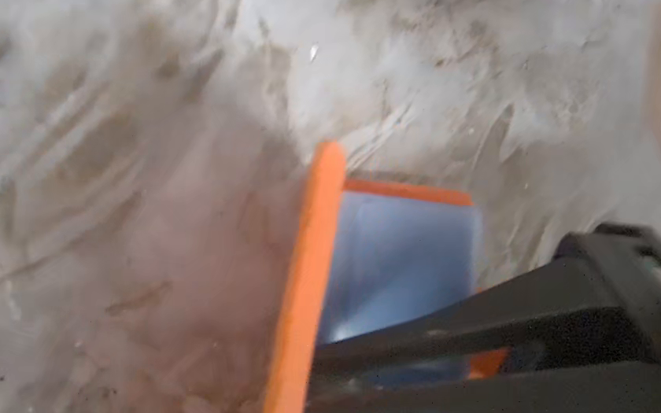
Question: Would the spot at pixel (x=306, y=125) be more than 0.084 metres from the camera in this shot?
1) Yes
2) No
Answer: 1) Yes

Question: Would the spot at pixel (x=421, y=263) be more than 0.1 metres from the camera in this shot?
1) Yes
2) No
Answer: 1) Yes

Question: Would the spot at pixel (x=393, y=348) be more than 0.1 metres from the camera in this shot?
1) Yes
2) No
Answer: 1) Yes

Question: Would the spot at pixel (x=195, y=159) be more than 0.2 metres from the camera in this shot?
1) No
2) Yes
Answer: 1) No

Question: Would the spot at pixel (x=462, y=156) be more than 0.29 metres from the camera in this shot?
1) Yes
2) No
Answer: 2) No

